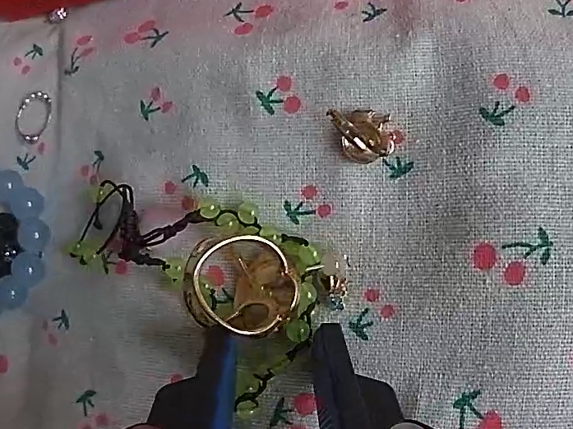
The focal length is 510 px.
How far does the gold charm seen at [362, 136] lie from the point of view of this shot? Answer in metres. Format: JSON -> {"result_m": 0.125}
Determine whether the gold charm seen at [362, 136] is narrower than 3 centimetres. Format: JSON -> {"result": true}
